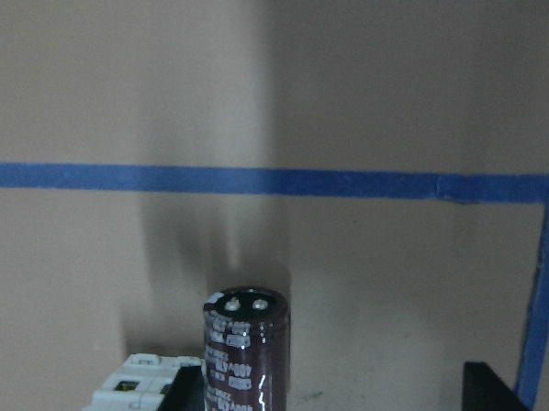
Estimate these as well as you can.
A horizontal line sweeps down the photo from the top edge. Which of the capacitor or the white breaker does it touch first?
the capacitor

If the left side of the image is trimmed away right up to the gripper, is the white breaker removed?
yes

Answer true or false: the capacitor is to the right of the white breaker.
true

